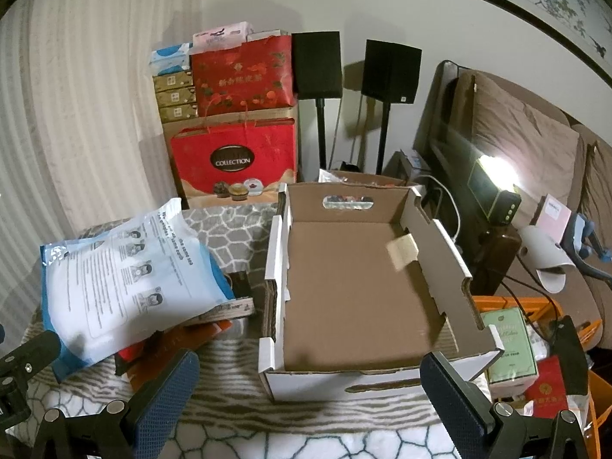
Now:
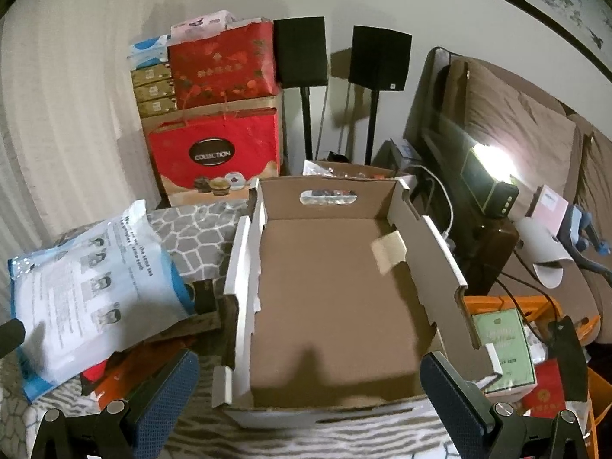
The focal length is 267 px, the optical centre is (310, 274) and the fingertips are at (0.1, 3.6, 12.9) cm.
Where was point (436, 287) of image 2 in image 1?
[445, 282]
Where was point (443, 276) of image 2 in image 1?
[452, 273]
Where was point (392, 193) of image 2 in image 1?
[405, 200]
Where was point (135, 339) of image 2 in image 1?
[174, 321]
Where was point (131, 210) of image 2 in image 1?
[168, 206]
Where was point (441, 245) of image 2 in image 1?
[450, 246]
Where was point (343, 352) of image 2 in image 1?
[363, 337]
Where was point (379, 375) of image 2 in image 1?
[396, 356]
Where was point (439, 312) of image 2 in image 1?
[448, 304]
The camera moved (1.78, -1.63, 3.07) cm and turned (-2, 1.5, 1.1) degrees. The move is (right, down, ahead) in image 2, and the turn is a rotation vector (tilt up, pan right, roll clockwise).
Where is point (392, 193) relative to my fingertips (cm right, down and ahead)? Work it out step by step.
In image 1: (405, 200)
Lens distortion: small
Without the rotation = (405, 200) rotated by (2, -1.5, -1.1) degrees = (397, 189)
Parallax in x = 397 − 392 = 5 px, too small to triangulate
Depth ≈ 31.0 cm
Right of the camera ≈ 10.1 cm
Down from the camera ≈ -10.0 cm
Offset = (right, down, depth) − fingertips = (10.1, -10.0, 31.0) − (0.1, 3.6, 12.9) = (10.0, -13.6, 18.1) cm
If I closed now, would that point be between the fingertips? no
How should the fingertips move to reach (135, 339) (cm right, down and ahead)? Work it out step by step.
In image 1: (174, 321)
Lens distortion: too large to triangulate
Depth ≈ 16.7 cm
Right of the camera ≈ -13.3 cm
Down from the camera ≈ 4.9 cm
Offset = (right, down, depth) − fingertips = (-13.3, 4.9, 16.7) − (0.1, 3.6, 12.9) = (-13.4, 1.3, 3.8) cm
If I closed now, would that point be between the fingertips? no
